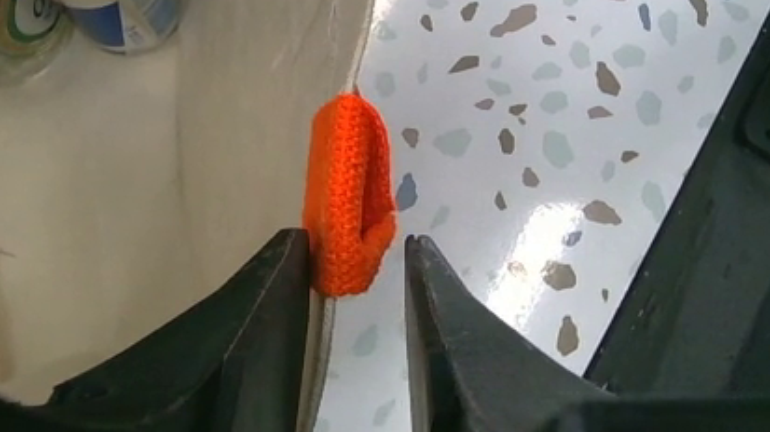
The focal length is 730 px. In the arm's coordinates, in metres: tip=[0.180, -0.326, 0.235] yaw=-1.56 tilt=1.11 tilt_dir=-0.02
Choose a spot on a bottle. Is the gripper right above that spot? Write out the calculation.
Bottle: at (0, 28)
Spot straight below the gripper: (355, 247)
Gap right in the image ≈ -0.149 m
Gap up in the image ≈ 0.106 m
Image right, in the arm's axes = (cos(yaw), sin(yaw)) = (cos(-1.56), sin(-1.56)) = (0.011, -1.000)
Image up, in the arm's axes = (-sin(yaw), cos(yaw)) = (1.000, 0.011)
Move = gap right × image right + gap up × image up = -0.149 × (0.011, -1.000) + 0.106 × (1.000, 0.011) = (0.104, 0.150) m
New position = tip + move = (0.180, -0.326) + (0.104, 0.150) = (0.284, -0.176) m
Distance to move = √(0.104² + 0.150²) = 0.183 m
Lined up (within 0.02 m)? 0.183 ≥ 0.02, so no
